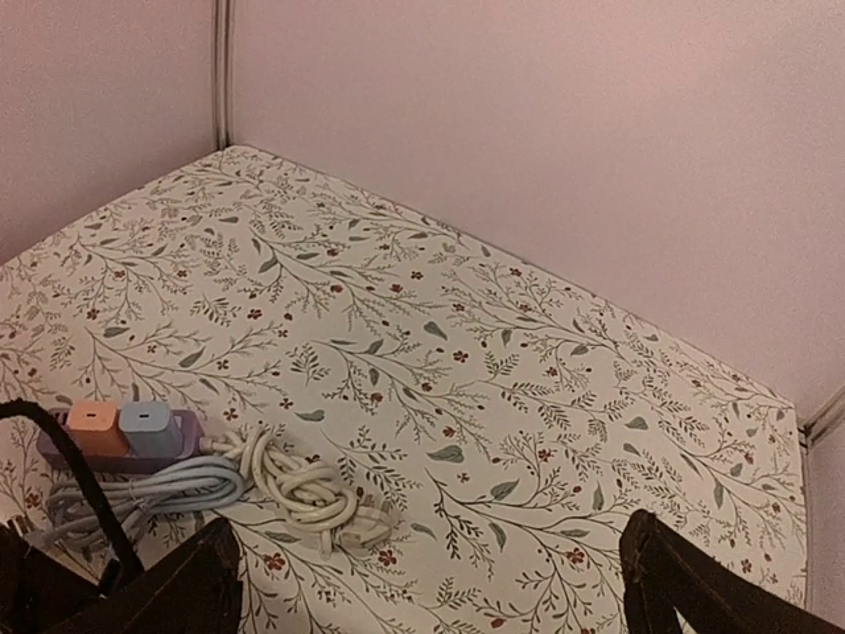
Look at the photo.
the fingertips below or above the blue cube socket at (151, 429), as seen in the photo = below
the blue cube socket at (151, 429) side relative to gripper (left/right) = left
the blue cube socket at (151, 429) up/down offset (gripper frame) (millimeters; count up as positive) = -109
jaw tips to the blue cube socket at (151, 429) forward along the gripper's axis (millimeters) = 160
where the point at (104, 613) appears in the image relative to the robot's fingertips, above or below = below
